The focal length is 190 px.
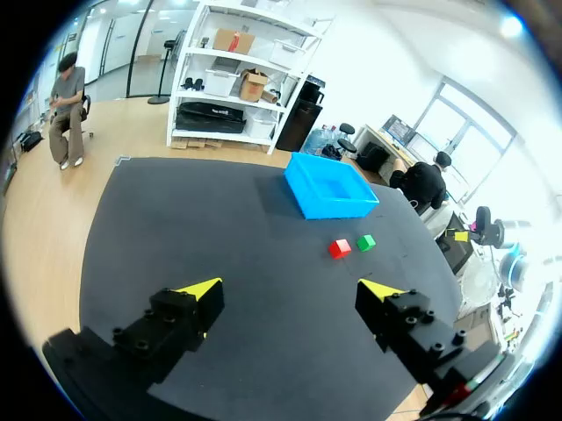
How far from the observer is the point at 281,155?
2.05 m

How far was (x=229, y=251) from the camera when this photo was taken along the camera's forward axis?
0.28 metres

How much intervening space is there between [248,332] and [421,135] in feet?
11.16

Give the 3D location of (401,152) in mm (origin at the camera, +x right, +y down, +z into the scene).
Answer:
(1721, -959, 2341)

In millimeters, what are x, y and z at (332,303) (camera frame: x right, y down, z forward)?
(75, 155, 291)

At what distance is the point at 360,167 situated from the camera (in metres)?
2.87

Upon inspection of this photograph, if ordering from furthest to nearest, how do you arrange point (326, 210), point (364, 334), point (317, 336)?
1. point (326, 210)
2. point (364, 334)
3. point (317, 336)

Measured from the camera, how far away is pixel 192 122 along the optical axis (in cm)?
138.8

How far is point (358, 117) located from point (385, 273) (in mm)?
2650

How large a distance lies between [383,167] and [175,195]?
339.2cm

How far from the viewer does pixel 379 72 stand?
1818 mm

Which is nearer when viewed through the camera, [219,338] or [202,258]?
[219,338]

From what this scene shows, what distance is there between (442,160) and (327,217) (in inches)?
74.84

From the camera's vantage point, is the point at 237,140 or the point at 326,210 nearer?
the point at 326,210

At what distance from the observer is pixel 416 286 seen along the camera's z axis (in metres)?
0.41

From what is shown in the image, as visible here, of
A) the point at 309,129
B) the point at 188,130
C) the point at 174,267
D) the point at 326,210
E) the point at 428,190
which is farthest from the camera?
the point at 309,129

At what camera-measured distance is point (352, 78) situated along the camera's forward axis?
6.034 feet

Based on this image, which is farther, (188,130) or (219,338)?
(188,130)

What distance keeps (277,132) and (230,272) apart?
5.997 ft

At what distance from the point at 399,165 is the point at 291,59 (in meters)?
1.67

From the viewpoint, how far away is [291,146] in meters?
2.15

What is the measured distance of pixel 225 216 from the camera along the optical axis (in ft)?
1.03

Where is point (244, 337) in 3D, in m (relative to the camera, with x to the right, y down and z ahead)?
(-0.058, 0.160, 0.197)
